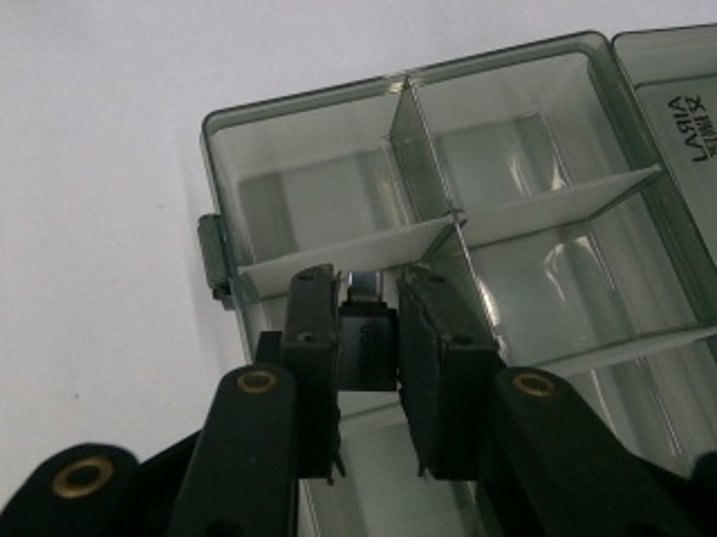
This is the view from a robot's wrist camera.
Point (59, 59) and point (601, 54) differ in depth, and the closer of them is point (601, 54).
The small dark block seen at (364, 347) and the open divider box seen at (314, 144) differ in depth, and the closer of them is the small dark block.
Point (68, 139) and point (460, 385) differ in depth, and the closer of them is point (460, 385).
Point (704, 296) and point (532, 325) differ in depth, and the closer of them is point (704, 296).
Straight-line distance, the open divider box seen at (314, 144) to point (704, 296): 0.127 metres.
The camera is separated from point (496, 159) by 0.190 metres.
